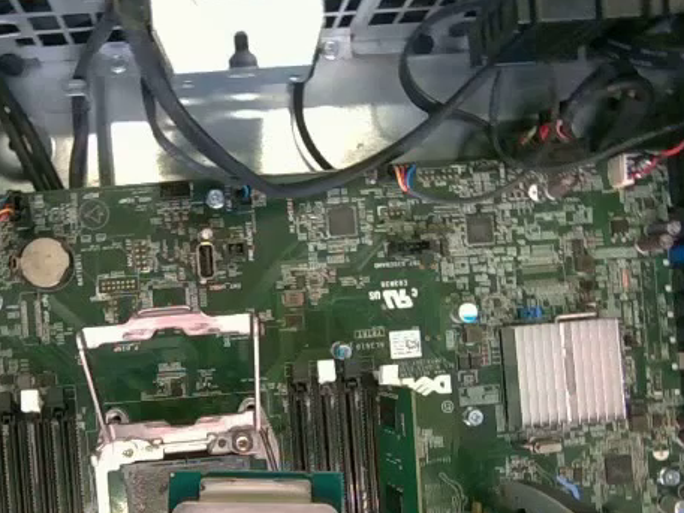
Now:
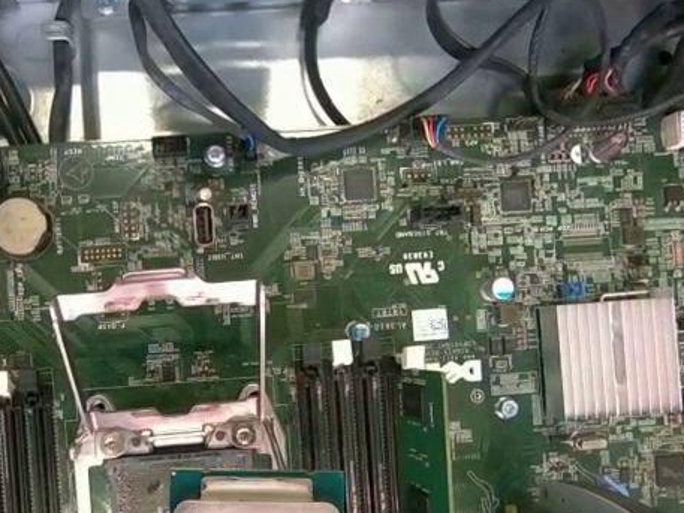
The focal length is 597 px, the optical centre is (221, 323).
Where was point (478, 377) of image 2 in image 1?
[448, 390]
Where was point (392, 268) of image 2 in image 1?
[371, 295]
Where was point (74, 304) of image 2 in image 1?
[96, 334]
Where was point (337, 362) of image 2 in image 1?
[322, 379]
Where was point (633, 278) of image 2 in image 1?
[585, 301]
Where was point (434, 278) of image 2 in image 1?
[409, 303]
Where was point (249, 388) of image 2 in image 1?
[246, 401]
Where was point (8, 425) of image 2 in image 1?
[37, 435]
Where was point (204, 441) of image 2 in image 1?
[207, 448]
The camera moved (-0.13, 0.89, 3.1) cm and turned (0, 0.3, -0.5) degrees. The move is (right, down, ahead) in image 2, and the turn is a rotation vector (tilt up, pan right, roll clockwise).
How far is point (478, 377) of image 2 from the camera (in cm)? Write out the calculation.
Same point in image 1: (448, 390)
Lens distortion: small
Without the rotation = (448, 390) rotated by (0, -0.3, 0.5) degrees = (444, 392)
Shift in x = 444 - 478 = -34 px
Pixels from centre = 444 - 221 = 223 px
Depth = (focal length · move right - pixels from centre · move ahead) / shift = (597 · (-0.13) - 223 · 3.1) / (-34) = (-77.61 - 691.3) / (-34) = -768.91 / (-34) = 22.6 cm
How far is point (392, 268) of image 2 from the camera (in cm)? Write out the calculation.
Same point in image 1: (371, 295)
Lens distortion: small
Without the rotation = (371, 295) rotated by (0, -0.3, 0.5) degrees = (368, 296)
Shift in y = 296 - 268 = 28 px
Pixels from centre = 296 - 323 = -27 px
Depth = (focal length · move down - pixels from centre · move ahead) / shift = (597 · 0.89 - (-27) · 3.1) / 28 = (531.33 - (-83.7)) / 28 = 615.03 / 28 = 22.0 cm
